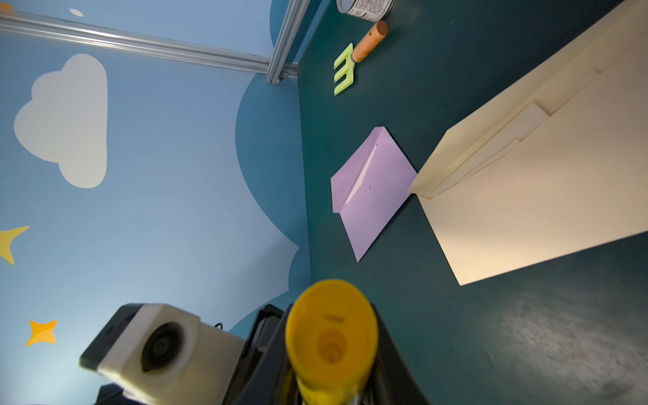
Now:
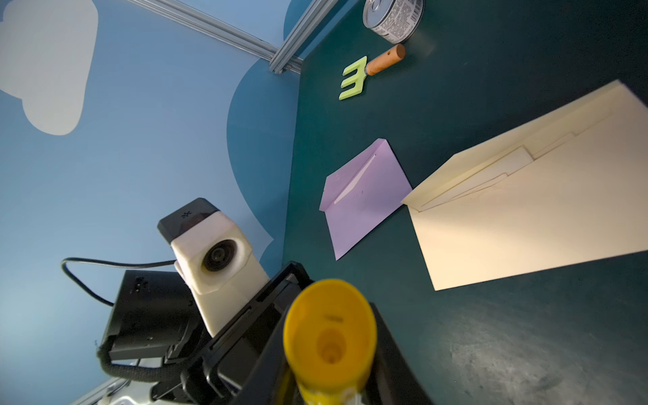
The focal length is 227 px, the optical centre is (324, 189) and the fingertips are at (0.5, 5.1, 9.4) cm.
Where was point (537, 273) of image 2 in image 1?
[579, 254]
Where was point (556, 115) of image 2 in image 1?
[569, 53]
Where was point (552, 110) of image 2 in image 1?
[561, 49]
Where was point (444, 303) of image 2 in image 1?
[472, 299]
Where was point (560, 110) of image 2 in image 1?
[572, 46]
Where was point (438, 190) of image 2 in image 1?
[446, 171]
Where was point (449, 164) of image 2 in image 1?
[448, 140]
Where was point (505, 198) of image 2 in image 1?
[522, 167]
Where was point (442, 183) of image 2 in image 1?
[449, 162]
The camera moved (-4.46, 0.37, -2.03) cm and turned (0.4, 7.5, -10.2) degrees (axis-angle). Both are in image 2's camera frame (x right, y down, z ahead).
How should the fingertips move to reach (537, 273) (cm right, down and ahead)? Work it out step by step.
Same point in image 1: (579, 254)
Lens distortion: small
Corrected for the turn = (579, 254) rotated by (-0.4, -7.5, 10.2) degrees = (508, 285)
Parallax in x = 508 - 537 = -29 px
Pixels from centre = 508 - 324 = 184 px
Depth = (focal length * move right - pixels from centre * move ahead) / parallax = (227 * (-4.46) - 184 * (-2.03)) / (-29) = (-1012.42 - (-373.52)) / (-29) = -638.9 / (-29) = 22.0 cm
Right of the camera ~ 20.7 cm
Down from the camera ~ 7.6 cm
Offset = (right, down, depth) - fingertips = (20.7, 7.6, 22.0) - (0.5, 5.1, 9.4) = (20.2, 2.5, 12.6) cm
If I closed now, would that point be between the fingertips? no
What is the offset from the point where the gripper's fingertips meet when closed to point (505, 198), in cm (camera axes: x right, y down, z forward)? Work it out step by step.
Same point in image 1: (522, 167)
Lens distortion: small
Corrected for the turn = (522, 167) rotated by (-0.4, -7.5, 10.2) degrees = (475, 200)
Parallax in x = 475 - 505 = -30 px
Pixels from centre = 475 - 324 = 151 px
Depth = (focal length * move right - pixels from centre * move ahead) / parallax = (227 * (-4.46) - 151 * (-2.03)) / (-30) = (-1012.42 - (-306.53)) / (-30) = -705.89 / (-30) = 23.5 cm
Right of the camera = (x - centre x) * depth / focal length = (505 - 324) * 23.5 / 227 = 18.7 cm
Down from the camera = (y - centre y) * depth / focal length = (198 - 189) * 23.5 / 227 = 0.9 cm
Offset = (right, down, depth) - fingertips = (18.7, 0.9, 23.5) - (0.5, 5.1, 9.4) = (18.2, -4.2, 14.1) cm
If I closed now, would that point be between the fingertips? no
